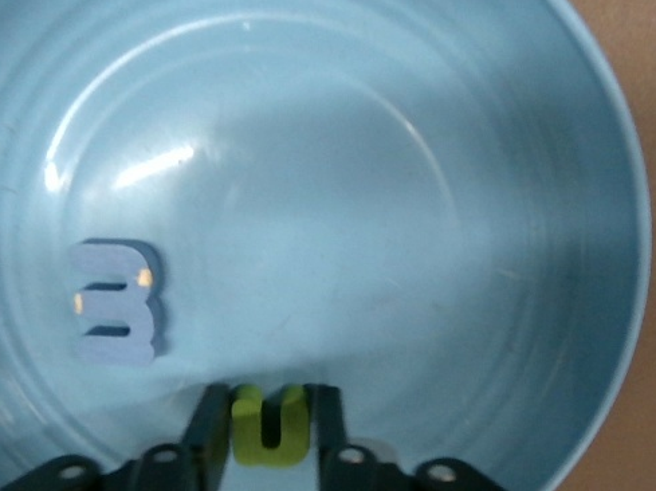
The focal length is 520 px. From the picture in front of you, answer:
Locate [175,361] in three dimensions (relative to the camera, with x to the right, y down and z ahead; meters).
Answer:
(-0.047, 0.036, 0.158)

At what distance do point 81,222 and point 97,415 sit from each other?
6.1 centimetres

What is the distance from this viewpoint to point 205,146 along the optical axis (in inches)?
5.72

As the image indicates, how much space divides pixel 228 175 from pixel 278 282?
0.035 metres

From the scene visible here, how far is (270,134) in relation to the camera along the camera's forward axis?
145mm

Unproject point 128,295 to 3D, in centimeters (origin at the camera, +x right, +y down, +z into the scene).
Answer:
(-5.7, 1.4, 14.6)

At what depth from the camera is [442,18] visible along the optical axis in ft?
0.438

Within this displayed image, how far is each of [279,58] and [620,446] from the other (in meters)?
0.163

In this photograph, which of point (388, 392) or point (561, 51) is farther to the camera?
point (388, 392)

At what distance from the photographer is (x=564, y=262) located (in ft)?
0.480

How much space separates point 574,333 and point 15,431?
0.165 meters

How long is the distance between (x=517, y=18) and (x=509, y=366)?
96 mm

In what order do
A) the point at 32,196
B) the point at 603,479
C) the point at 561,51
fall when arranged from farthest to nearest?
the point at 603,479, the point at 32,196, the point at 561,51

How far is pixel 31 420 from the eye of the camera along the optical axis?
6.07 inches

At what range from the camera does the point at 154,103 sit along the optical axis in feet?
0.467

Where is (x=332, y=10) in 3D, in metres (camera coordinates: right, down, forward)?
(0.001, -0.062, 0.136)

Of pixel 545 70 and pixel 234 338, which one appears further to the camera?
pixel 234 338

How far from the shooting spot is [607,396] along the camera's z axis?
0.459 feet

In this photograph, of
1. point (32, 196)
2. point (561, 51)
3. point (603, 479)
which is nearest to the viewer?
point (561, 51)

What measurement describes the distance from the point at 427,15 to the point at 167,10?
6.8 cm

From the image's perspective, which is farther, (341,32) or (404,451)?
(404,451)

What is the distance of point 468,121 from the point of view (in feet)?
0.473

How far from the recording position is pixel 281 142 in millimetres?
146
